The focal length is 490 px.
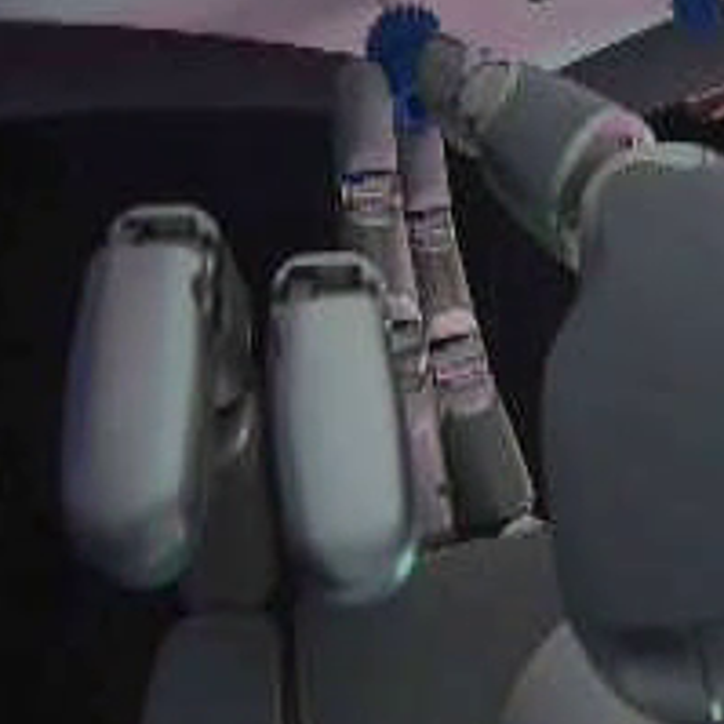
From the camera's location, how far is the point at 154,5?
4.06 inches

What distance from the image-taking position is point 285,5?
122 mm

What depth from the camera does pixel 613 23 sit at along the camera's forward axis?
18.6cm

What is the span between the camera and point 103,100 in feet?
0.48

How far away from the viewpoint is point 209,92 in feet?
0.54
